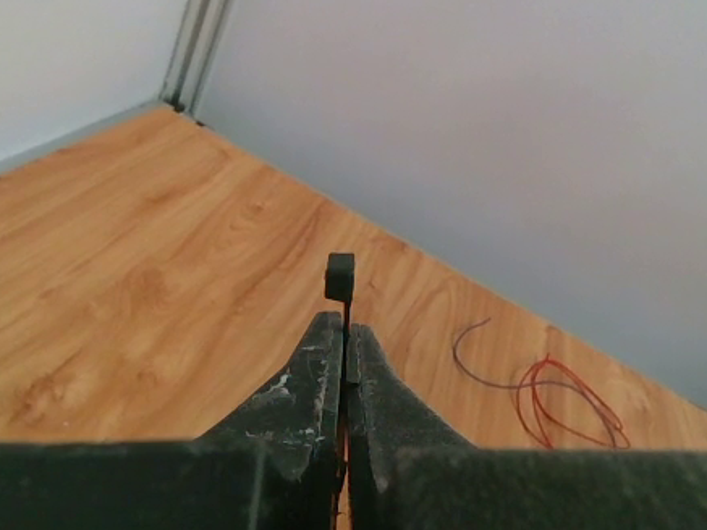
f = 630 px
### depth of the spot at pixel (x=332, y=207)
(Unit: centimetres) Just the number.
62.6

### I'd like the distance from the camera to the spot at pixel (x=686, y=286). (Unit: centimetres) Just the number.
64.6

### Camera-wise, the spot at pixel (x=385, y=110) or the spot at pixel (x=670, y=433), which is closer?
spot at pixel (x=670, y=433)

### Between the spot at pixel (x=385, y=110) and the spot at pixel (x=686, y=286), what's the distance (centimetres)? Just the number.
35.7

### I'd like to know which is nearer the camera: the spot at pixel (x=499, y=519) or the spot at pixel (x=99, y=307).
spot at pixel (x=499, y=519)

